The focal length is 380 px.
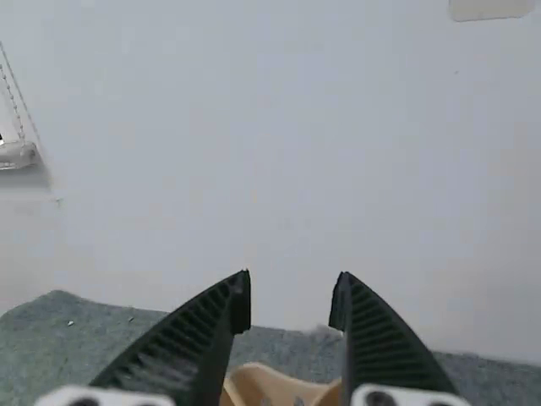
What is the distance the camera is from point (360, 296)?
4.31 inches

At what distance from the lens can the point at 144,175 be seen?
48.1 centimetres

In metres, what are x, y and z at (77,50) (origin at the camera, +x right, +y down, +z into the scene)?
(-0.224, -0.170, 0.426)

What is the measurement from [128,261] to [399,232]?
15.37 inches

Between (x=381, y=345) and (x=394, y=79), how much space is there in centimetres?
29.5

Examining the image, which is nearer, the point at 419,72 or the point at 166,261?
the point at 419,72

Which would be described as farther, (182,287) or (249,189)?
(182,287)

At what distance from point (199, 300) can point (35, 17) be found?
471mm

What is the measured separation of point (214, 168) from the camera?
443mm

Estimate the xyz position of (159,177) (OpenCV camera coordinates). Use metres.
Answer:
(-0.148, -0.033, 0.474)

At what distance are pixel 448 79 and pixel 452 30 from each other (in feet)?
0.126

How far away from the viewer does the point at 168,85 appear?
1.343 ft

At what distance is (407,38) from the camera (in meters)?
0.318

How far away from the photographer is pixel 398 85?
338mm

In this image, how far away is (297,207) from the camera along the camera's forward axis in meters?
0.436

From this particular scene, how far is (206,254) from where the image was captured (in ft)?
1.685

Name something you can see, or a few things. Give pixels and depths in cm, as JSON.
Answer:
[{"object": "white wall", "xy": [270, 127], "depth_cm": 39.6}]

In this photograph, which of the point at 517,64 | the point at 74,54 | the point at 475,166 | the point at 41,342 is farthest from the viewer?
the point at 41,342
